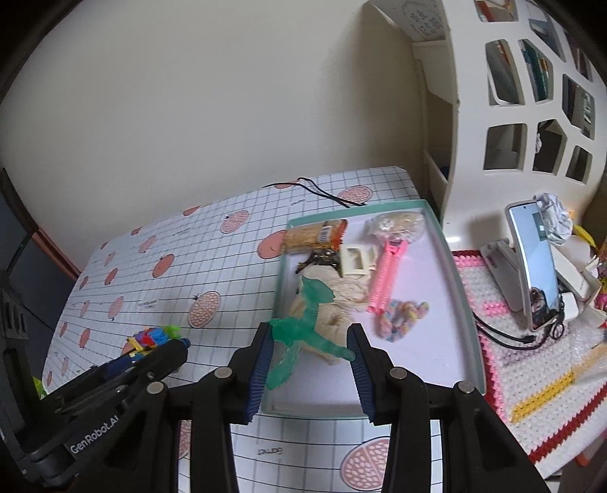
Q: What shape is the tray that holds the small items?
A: The tray is rectangular with rounded corners.
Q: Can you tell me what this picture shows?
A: A black gripper reaches toward a tray of small assorted items on a white checked cloth, with a phone and a white holder with cutouts off to the right.
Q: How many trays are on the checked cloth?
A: Just one.
Q: Give the depth of the pastel scrunchie seen at [398, 319] relative to the camera. Give it in centimetres. No need to be exact.
A: Approximately 23 cm
Q: How far is the spot seen at [151, 338] from where the picture was taken in centimetres? No need to be exact.
A: Approximately 13 cm
Q: From this vantage point, how far off is the surface at [236, 430] in centimetres? No need to be exact.
A: Approximately 22 cm
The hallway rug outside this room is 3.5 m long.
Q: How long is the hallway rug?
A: 3.5 m
